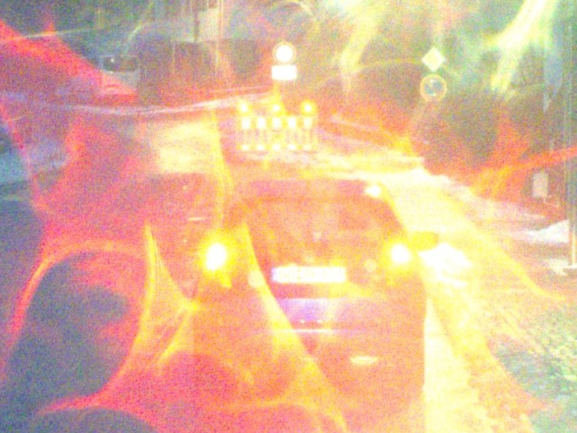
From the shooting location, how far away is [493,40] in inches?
2773

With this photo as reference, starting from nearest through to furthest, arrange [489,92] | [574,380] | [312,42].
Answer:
[574,380]
[489,92]
[312,42]

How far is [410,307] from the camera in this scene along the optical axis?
61.9ft

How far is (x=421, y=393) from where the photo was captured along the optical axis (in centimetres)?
1890

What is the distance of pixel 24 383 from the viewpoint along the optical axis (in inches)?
783

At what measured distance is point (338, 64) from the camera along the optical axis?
236 feet

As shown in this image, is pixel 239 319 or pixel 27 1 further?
pixel 27 1

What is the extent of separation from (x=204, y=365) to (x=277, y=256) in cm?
90

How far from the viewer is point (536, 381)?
19.5m

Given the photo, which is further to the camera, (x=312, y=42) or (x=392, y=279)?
(x=312, y=42)

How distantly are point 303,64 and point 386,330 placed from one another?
175 ft

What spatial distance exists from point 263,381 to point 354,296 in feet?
2.78

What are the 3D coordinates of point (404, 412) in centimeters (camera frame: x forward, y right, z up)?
(1858, 78, -131)

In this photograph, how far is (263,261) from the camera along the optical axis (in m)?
19.0

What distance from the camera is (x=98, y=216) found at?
1901 centimetres

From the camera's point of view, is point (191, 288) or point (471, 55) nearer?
point (191, 288)

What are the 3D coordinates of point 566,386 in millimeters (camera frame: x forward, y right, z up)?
(18421, 1858, -1133)

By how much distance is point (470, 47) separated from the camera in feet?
202

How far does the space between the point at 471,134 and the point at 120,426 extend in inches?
1756

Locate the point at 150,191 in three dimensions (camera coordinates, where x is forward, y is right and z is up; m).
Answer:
(18.90, -0.94, 0.17)

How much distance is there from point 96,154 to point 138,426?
7.37 ft

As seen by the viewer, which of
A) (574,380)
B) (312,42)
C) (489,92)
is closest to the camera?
(574,380)

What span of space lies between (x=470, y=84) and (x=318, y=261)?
4296 centimetres
